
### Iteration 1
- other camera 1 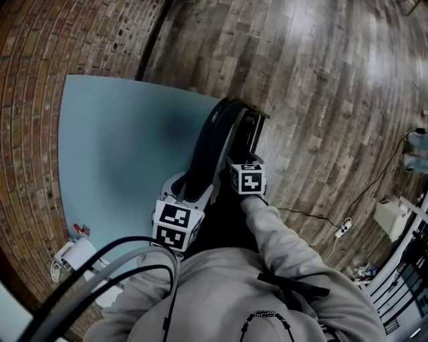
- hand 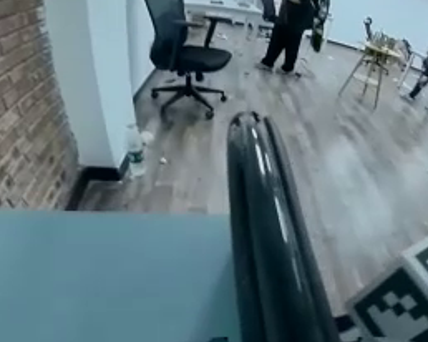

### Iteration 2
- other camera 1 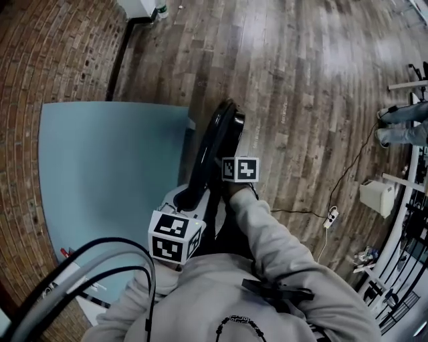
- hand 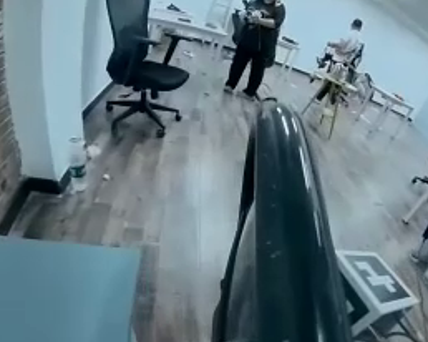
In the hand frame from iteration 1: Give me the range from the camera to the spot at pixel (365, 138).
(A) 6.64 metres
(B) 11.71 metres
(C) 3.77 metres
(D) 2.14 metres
D
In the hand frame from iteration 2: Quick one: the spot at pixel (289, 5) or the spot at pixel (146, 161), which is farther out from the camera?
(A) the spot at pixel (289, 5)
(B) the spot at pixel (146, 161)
A
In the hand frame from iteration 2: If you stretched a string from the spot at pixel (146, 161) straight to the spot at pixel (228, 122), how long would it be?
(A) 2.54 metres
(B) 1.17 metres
B
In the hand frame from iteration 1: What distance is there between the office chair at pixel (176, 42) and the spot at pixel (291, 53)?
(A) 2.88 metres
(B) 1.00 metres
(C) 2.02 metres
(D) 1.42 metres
C
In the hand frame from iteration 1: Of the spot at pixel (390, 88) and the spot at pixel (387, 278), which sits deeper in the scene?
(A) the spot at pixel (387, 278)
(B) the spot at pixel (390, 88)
B
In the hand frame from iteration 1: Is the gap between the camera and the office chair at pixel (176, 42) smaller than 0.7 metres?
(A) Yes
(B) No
B
